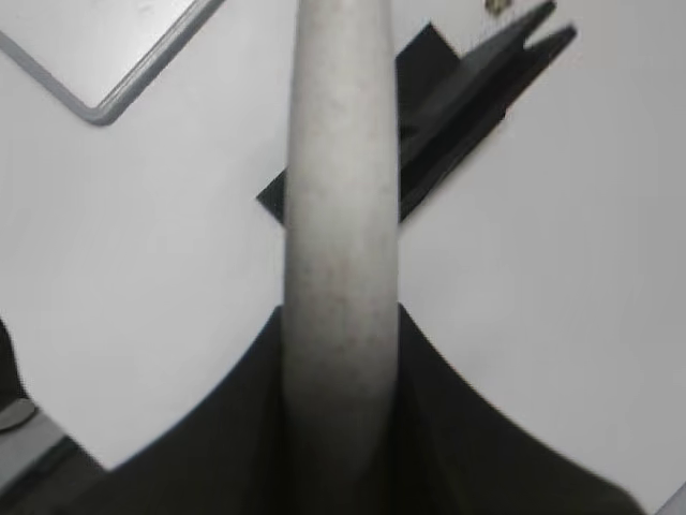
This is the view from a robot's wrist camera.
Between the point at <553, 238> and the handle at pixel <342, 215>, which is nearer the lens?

The handle at pixel <342, 215>, I think.

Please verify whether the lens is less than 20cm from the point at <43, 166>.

No.

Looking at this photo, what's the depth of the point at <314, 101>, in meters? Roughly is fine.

Somewhere near 0.09m.

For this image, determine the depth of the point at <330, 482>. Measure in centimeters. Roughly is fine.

Roughly 9cm.

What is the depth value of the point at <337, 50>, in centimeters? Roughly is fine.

That's 9cm.

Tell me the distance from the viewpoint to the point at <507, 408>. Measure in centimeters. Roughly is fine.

Approximately 38cm.

